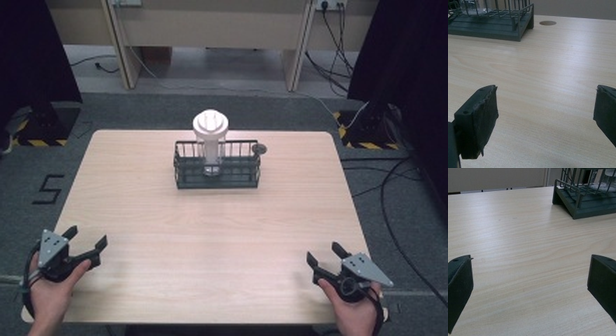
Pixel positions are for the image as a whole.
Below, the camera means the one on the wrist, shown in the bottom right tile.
What's the range from the camera to the surface at 518,267, in cm?
Close to 20.5 centimeters.
Answer this for the image: the surface at 565,183 closer to the camera than the surface at 471,316? True or false?
False.
For my depth test, please say which of the surface at 500,295 and the surface at 479,328 is the farther object.
The surface at 500,295, it's more distant.
How much larger is the depth of the surface at 546,279 than that of the surface at 575,319, in cm?
by 3.7 centimeters
